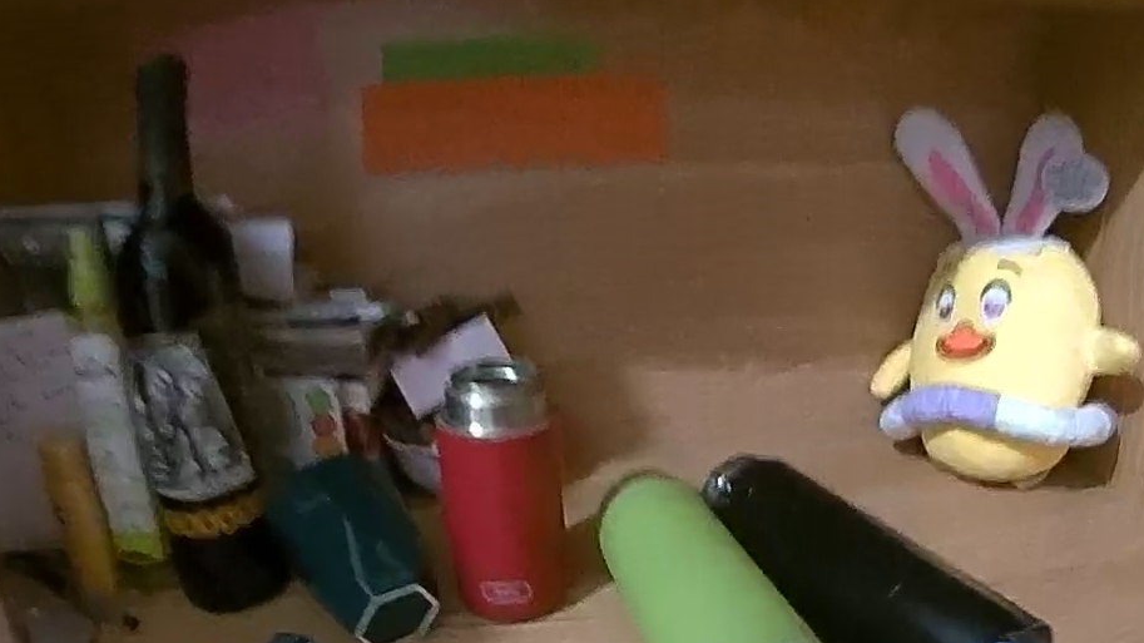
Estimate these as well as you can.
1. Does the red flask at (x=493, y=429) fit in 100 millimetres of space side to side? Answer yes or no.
Yes.
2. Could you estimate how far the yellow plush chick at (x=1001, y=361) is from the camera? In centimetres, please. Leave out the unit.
47.5
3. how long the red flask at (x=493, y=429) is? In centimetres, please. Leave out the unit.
13.3
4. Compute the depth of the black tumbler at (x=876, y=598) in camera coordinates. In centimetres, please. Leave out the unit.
32.4
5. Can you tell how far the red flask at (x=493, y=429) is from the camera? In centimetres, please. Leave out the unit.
34.9
